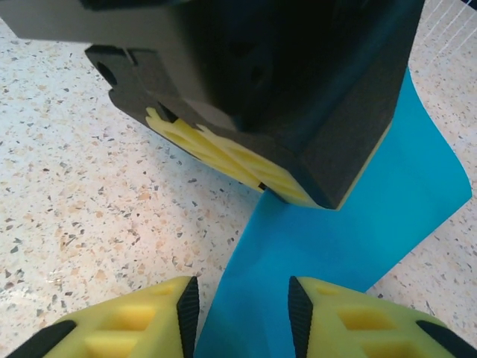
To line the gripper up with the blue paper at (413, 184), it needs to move 94 millimeters right.
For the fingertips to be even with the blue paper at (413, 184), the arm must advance 74 millimeters.
